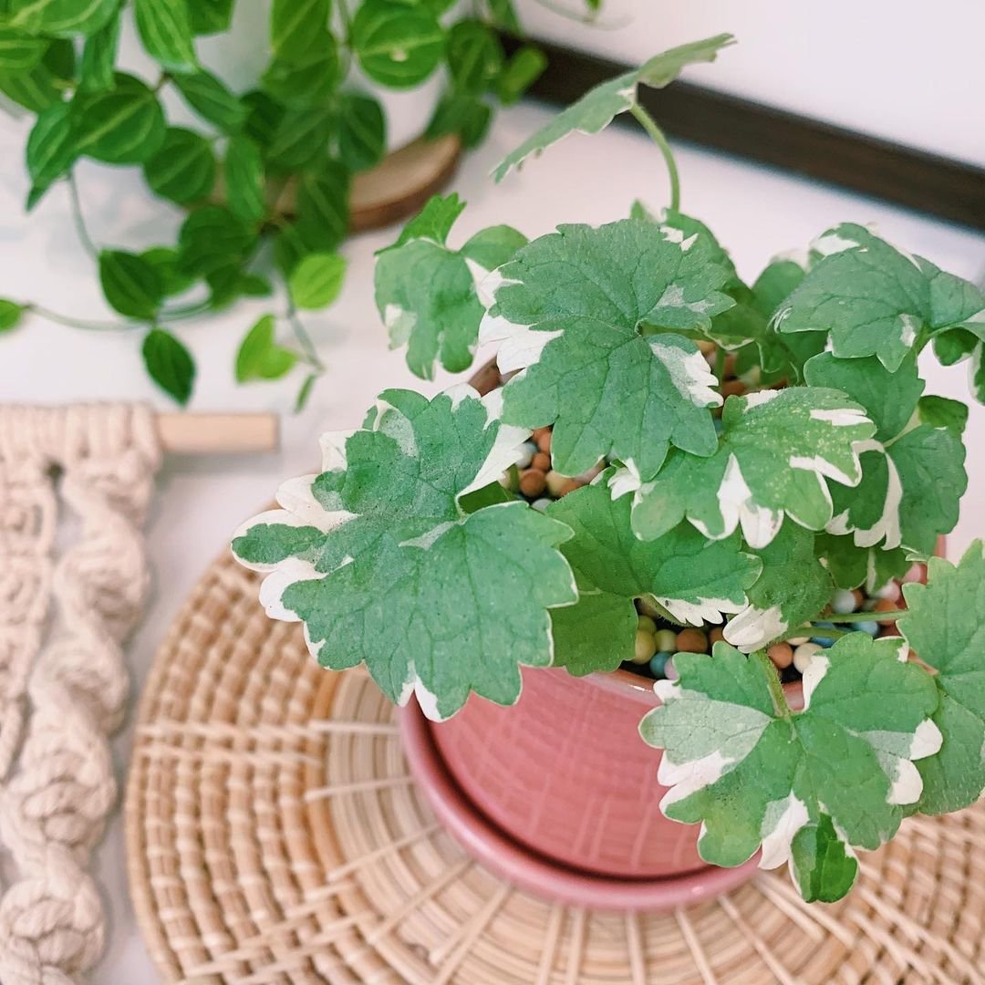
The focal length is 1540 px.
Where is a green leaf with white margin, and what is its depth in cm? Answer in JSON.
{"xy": [416, 552], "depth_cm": 36.3}
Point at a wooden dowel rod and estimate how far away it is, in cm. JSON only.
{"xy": [218, 432], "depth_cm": 58.7}
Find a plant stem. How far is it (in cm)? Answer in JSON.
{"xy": [664, 150], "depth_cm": 43.9}
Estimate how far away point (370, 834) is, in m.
0.498
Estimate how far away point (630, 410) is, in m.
0.361
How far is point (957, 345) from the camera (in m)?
0.410
